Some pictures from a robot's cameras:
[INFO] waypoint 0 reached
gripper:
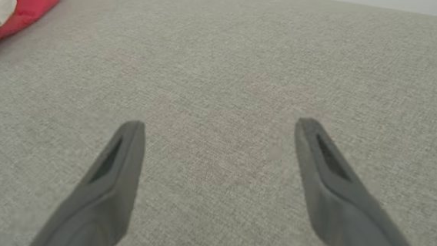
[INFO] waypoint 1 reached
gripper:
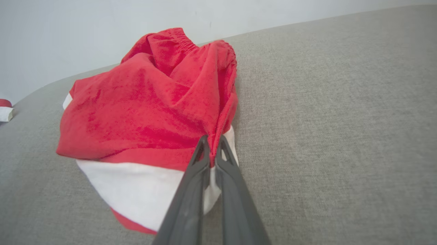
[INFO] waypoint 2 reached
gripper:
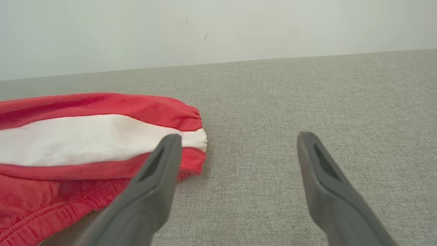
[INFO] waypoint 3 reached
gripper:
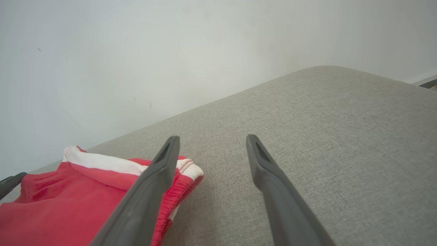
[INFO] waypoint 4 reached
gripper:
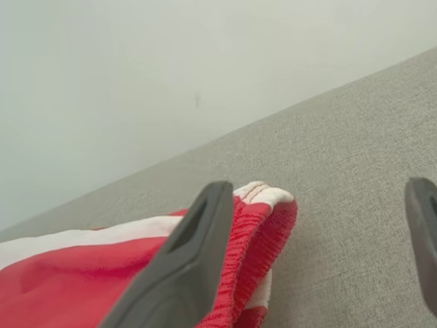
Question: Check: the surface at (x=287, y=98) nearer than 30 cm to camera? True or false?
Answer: false

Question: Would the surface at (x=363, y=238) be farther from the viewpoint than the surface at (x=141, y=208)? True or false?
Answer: false

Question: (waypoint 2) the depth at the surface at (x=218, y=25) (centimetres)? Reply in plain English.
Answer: From the lens, the surface at (x=218, y=25) is about 62.1 cm away.

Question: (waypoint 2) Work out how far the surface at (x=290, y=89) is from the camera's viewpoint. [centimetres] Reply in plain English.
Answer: The estimated depth of the surface at (x=290, y=89) from the camera is 34.1 cm.

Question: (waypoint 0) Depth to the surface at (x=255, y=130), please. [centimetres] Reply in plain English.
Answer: The surface at (x=255, y=130) lies at roughly 18.5 cm from the camera.

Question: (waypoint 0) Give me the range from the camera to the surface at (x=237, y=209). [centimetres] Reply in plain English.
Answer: Along the camera's viewing axis, the surface at (x=237, y=209) is 15.1 cm out.

